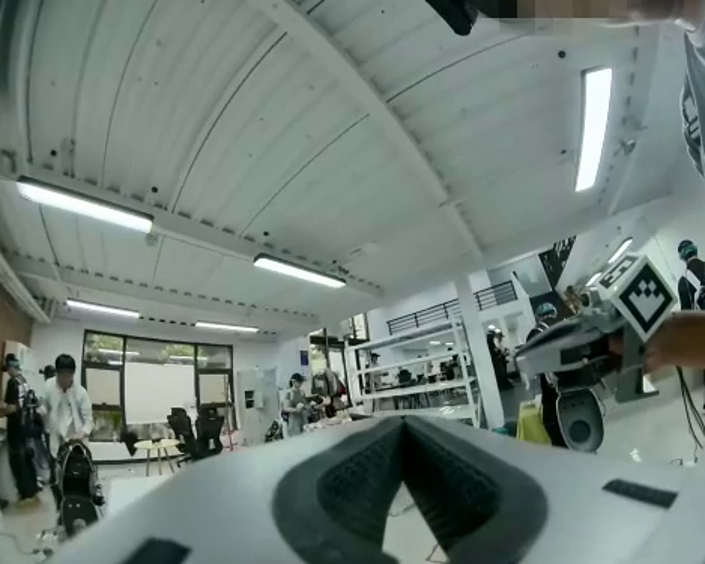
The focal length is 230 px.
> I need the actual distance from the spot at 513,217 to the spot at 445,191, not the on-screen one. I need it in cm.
113.3 centimeters
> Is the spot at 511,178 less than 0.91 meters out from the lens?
no
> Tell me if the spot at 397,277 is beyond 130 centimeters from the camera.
yes
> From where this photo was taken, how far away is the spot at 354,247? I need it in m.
2.432 meters
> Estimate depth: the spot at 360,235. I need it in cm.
225.3 centimeters
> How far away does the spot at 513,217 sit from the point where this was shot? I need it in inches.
79.6 inches
